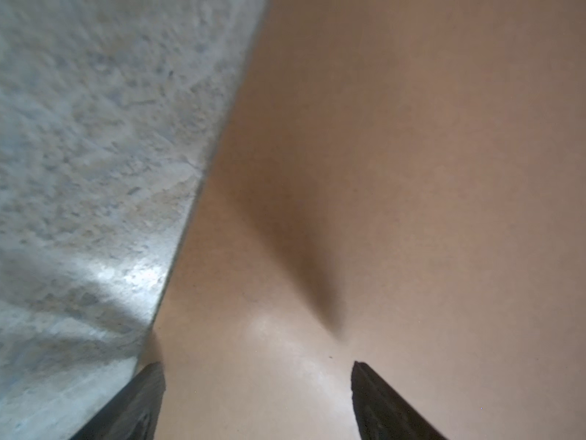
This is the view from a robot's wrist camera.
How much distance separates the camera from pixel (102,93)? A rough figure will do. 0.05 metres.
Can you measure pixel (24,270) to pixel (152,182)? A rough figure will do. 0.04 metres.
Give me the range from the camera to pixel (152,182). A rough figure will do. 0.07 metres.
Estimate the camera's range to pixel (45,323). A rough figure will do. 0.06 metres.
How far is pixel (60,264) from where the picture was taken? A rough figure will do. 0.06 metres.
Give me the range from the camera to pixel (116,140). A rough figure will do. 0.06 metres.
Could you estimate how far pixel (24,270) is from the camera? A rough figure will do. 0.05 metres.
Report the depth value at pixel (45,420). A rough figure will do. 0.07 metres.
